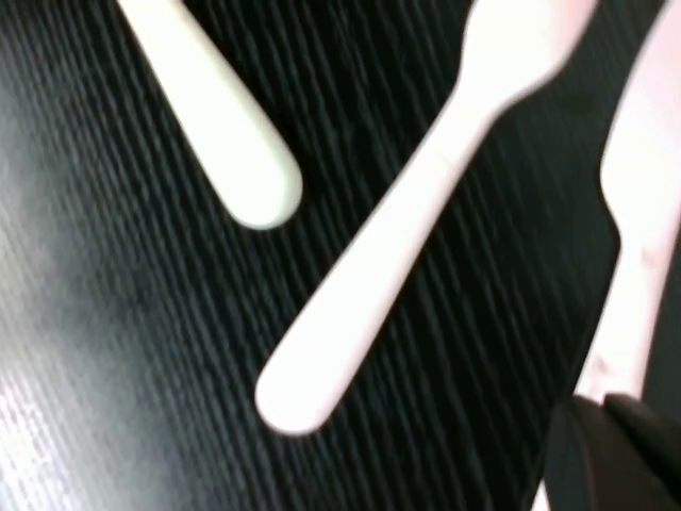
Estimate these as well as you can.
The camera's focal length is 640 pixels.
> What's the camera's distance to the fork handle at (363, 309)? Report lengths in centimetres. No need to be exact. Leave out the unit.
18
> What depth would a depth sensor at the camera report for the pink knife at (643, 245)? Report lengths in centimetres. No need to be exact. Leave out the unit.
18
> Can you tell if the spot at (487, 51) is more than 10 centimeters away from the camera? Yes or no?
Yes.
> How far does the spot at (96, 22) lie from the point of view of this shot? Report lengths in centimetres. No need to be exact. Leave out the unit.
18
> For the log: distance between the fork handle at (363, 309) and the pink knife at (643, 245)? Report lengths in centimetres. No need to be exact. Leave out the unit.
8
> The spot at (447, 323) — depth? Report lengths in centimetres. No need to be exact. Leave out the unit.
18
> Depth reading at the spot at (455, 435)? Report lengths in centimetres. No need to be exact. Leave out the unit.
19
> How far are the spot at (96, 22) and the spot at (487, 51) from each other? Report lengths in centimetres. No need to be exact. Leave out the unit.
11
